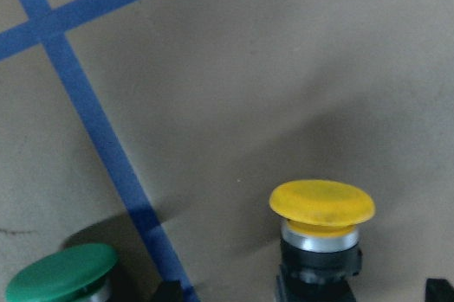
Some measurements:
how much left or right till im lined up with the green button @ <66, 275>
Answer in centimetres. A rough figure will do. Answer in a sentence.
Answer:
The lateral move that lines the hand up with the green button @ <66, 275> is 9 cm left.
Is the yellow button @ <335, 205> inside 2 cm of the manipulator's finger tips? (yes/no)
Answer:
No
